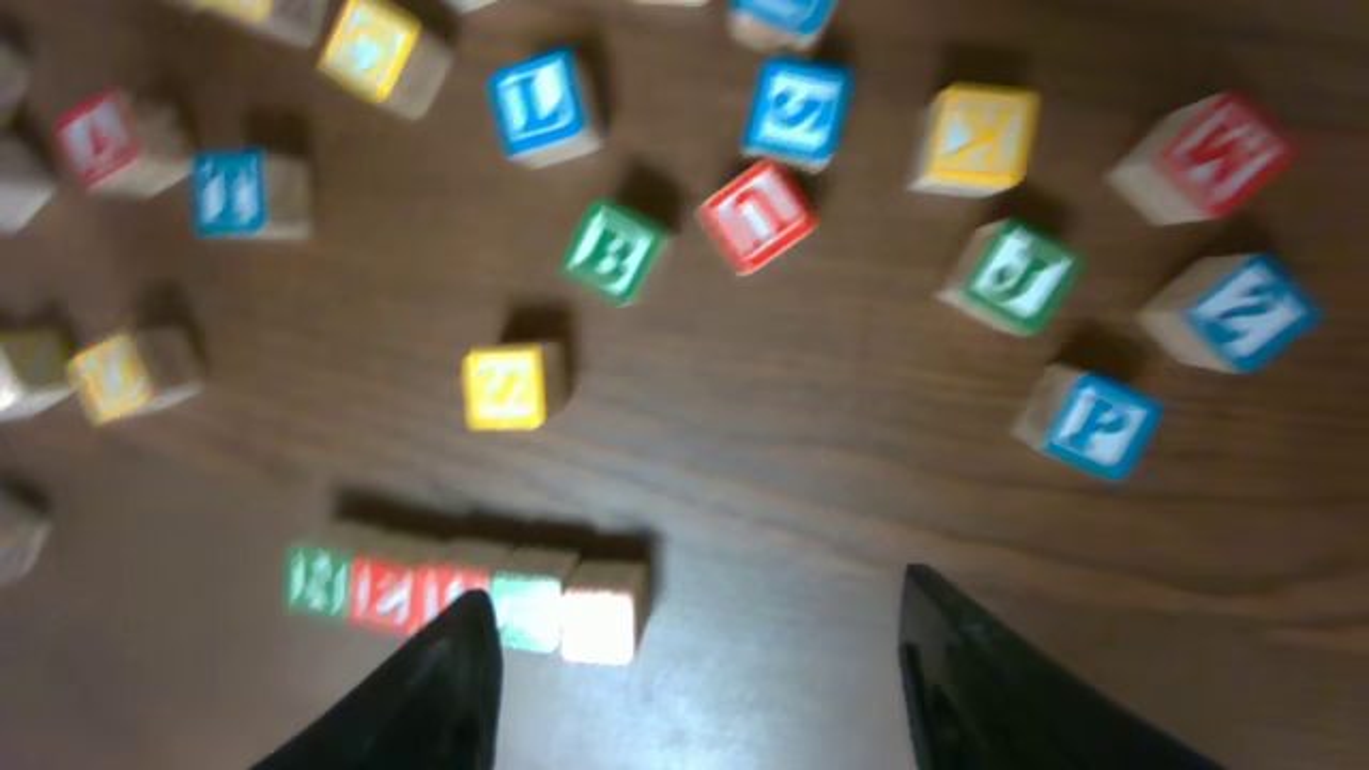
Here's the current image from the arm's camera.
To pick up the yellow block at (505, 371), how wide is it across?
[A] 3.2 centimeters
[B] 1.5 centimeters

[A]

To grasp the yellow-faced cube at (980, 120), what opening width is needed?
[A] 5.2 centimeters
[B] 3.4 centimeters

[B]

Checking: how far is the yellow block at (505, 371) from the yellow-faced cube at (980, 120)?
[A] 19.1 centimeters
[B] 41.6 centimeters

[A]

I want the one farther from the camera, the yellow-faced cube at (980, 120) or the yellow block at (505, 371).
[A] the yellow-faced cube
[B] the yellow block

[B]

